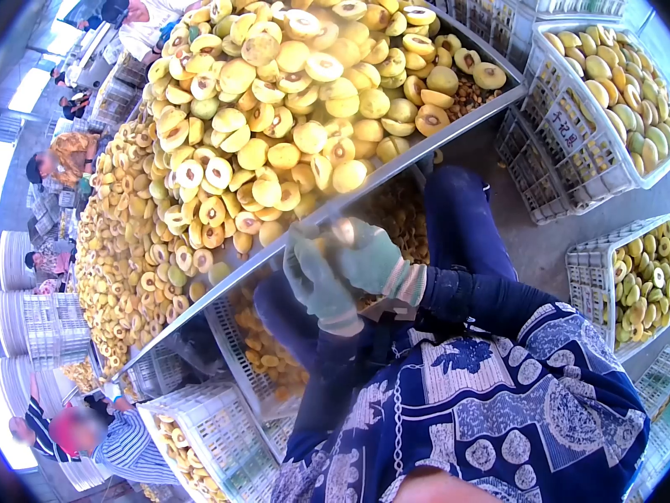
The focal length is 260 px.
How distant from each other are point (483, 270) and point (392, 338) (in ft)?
0.667

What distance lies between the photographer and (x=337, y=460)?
19.2 centimetres

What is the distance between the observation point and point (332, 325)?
0.331m

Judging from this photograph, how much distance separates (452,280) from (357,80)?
0.363 meters

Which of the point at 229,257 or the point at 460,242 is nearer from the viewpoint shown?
the point at 460,242

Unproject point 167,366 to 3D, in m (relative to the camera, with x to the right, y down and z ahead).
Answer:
(-0.906, 0.615, 1.064)

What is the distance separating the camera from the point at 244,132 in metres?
0.399

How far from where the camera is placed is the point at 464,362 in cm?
23.7

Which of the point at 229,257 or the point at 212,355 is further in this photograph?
the point at 212,355

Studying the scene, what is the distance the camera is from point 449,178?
1.246 ft

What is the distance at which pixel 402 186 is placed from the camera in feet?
2.315

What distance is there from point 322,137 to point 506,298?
0.380m

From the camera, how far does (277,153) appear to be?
42.8 centimetres

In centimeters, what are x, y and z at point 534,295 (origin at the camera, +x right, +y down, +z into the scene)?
(24.0, 5.4, 23.8)

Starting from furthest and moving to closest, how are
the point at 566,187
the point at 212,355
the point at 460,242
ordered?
the point at 212,355 → the point at 566,187 → the point at 460,242

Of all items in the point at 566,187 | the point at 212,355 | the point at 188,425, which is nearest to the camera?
the point at 566,187

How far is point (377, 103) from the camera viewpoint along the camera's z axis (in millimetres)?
392

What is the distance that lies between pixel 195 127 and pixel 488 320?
0.573m

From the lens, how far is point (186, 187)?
0.475 metres

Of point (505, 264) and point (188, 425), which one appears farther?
point (188, 425)

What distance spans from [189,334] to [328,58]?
1112 millimetres

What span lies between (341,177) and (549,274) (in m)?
0.770

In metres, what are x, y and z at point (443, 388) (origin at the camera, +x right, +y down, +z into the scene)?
(0.111, 0.142, 0.222)
